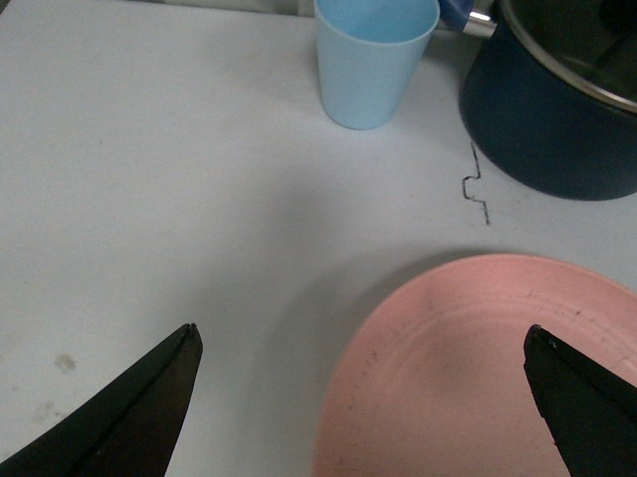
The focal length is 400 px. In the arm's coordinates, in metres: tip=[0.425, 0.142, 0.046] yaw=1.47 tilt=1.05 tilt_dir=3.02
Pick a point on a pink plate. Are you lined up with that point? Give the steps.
Pink plate: pixel (430, 399)
Spot straight below the gripper: (322, 398)
Offset right in the picture ≈ 0.061 m
Offset up in the picture ≈ 0.003 m
Picture right, in the arm's axes = (cos(yaw), sin(yaw)) = (cos(1.47), sin(1.47)) = (0.101, 0.995)
Picture up, in the arm's axes = (-sin(yaw), cos(yaw)) = (-0.995, 0.101)
Move = offset right * picture right + offset up * picture up = 0.061 * (0.101, 0.995) + 0.003 * (-0.995, 0.101) = (0.003, 0.061) m
New position = tip + move = (0.425, 0.142) + (0.003, 0.061) = (0.428, 0.203) m
Distance to move = sqrt(0.003^2 + 0.061^2) = 0.061 m
Lined up (within 0.02 m)? 0.061 >= 0.02, so no
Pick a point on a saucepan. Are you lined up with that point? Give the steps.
Saucepan: pixel (549, 91)
Spot straight below the gripper: (322, 398)
Offset right in the picture ≈ 0.126 m
Offset up in the picture ≈ 0.161 m
Picture right, in the arm's axes = (cos(yaw), sin(yaw)) = (cos(1.47), sin(1.47)) = (0.101, 0.995)
Picture up, in the arm's axes = (-sin(yaw), cos(yaw)) = (-0.995, 0.101)
Move = offset right * picture right + offset up * picture up = 0.126 * (0.101, 0.995) + 0.161 * (-0.995, 0.101) = (-0.147, 0.142) m
New position = tip + move = (0.425, 0.142) + (-0.147, 0.142) = (0.278, 0.284) m
Distance to move = sqrt((-0.147)^2 + 0.142^2) = 0.204 m
Lined up (within 0.02 m)? 0.204 >= 0.02, so no
